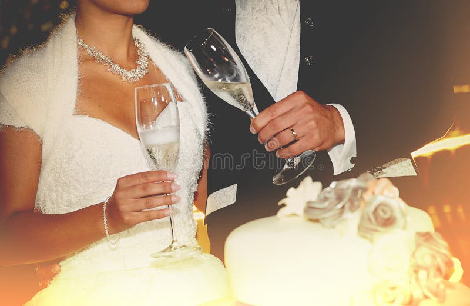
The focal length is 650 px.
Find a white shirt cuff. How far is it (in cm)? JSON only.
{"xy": [345, 148], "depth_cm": 92.0}
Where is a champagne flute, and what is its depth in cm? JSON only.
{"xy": [161, 144], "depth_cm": 70.8}
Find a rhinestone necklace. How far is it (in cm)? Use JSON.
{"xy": [116, 66], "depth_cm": 98.9}
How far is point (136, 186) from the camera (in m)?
0.739
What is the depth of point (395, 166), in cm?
100.5
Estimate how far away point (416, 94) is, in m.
0.951
